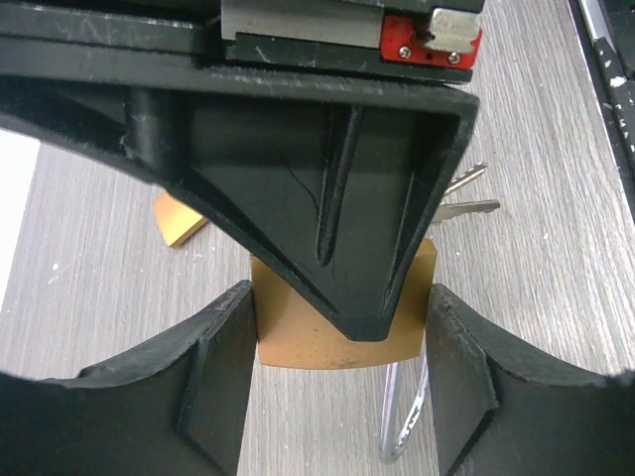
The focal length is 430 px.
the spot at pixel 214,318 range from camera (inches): 4.3
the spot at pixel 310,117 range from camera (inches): 3.5
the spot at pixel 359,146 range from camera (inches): 3.6
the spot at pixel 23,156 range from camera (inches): 26.3
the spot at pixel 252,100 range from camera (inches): 3.4
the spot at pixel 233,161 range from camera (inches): 3.6
